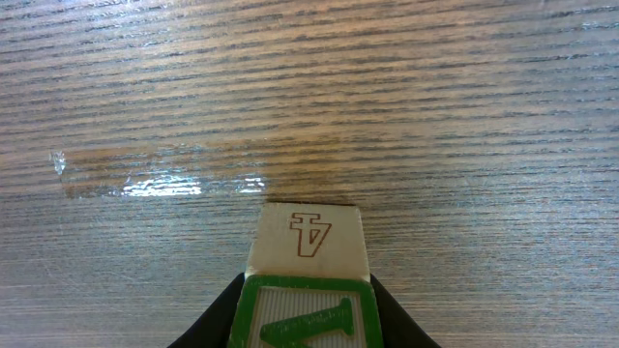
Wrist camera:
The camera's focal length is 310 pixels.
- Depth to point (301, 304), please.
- 7.1 cm
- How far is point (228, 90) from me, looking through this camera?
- 8.4 cm
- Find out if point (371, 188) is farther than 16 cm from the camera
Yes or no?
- no
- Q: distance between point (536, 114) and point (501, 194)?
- 2.5 cm
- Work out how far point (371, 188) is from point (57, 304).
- 14.8 cm
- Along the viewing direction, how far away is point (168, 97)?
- 8.6 cm
